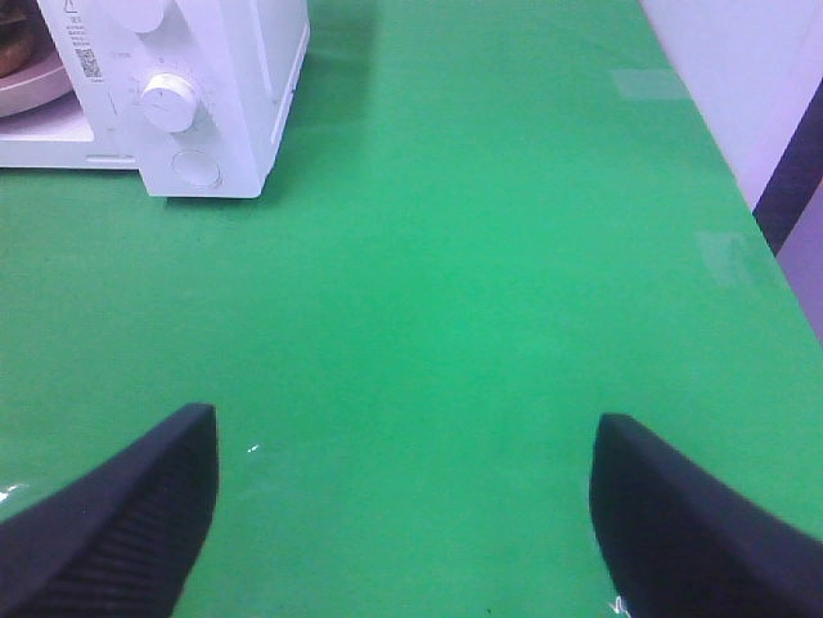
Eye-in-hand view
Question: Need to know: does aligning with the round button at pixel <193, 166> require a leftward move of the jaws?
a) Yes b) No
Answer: a

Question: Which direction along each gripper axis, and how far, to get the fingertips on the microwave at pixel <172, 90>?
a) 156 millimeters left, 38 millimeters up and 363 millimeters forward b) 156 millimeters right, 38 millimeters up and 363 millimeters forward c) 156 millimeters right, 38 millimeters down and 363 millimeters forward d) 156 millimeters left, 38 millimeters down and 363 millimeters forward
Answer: a

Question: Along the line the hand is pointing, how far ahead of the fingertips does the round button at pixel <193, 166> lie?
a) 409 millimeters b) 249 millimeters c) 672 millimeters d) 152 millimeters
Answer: a

